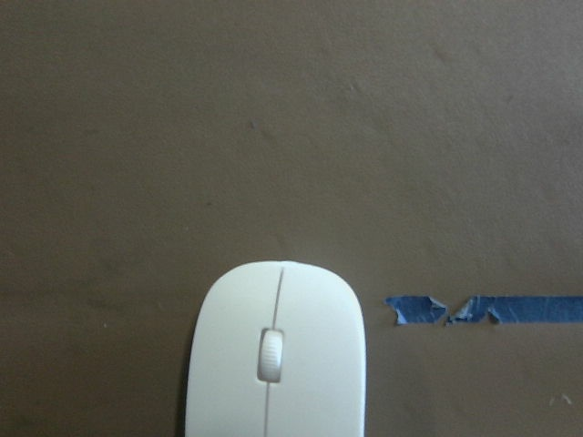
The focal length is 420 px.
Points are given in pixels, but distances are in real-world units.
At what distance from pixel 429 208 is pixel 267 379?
80 mm

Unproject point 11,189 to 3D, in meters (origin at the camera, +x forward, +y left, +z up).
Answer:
(0.150, 0.099, 0.011)

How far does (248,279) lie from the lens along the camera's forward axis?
0.438ft

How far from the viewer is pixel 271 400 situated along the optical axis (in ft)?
0.407

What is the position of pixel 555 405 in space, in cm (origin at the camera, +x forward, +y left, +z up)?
(15.5, -9.7, -6.8)

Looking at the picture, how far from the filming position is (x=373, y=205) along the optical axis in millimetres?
151

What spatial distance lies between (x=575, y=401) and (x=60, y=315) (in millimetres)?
190

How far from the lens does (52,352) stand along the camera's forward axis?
0.152 metres

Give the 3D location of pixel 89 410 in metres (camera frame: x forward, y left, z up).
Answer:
(0.153, 0.073, -0.069)

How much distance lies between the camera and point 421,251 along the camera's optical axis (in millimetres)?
152

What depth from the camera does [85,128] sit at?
14.9cm

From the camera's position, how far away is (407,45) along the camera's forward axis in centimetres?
14.8

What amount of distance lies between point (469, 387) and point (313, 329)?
70 millimetres

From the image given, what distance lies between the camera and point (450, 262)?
0.152m

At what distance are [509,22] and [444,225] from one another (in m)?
0.075

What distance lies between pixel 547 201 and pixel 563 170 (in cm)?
1.2

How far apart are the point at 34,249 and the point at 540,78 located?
0.190 metres

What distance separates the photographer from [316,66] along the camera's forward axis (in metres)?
0.148
